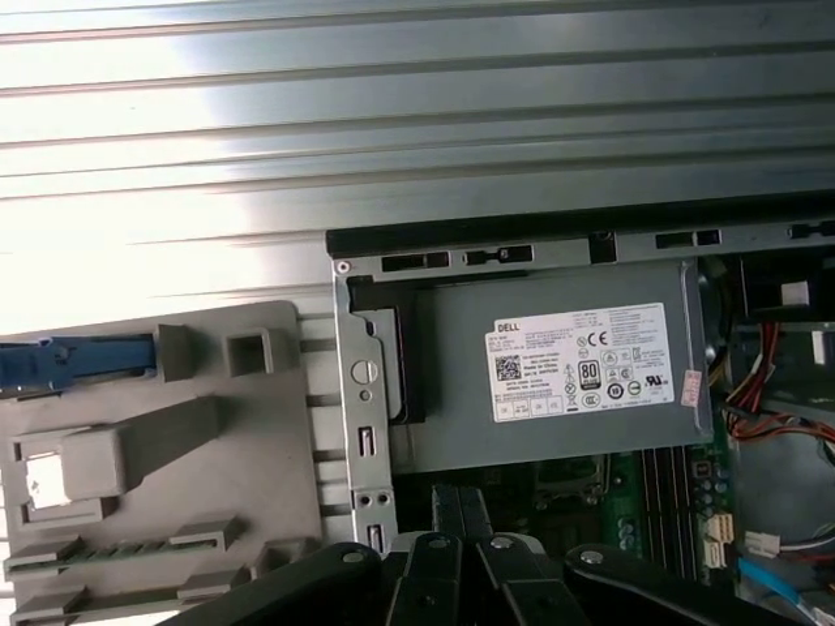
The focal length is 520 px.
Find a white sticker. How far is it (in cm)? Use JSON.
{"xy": [581, 361], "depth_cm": 21.8}
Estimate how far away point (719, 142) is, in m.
0.383
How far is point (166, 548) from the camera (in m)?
0.346
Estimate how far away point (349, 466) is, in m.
0.200
